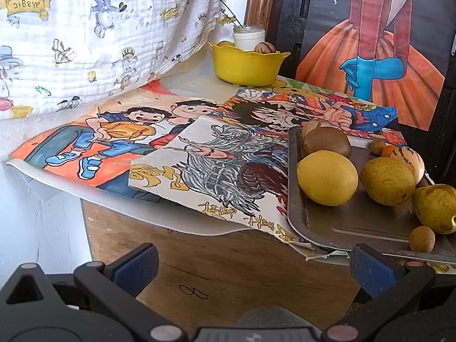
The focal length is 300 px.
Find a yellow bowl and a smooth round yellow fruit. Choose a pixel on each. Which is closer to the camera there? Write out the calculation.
Yellow bowl: at (236, 66), depth ≈ 70.5 cm
Smooth round yellow fruit: at (327, 176), depth ≈ 27.8 cm
Depths: 27.8 < 70.5
Answer: smooth round yellow fruit
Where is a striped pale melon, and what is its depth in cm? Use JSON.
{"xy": [412, 157], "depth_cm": 35.2}
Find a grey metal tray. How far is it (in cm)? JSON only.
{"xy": [352, 223], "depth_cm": 27.9}
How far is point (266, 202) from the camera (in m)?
0.263
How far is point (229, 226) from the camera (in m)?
0.234
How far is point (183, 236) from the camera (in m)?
0.402
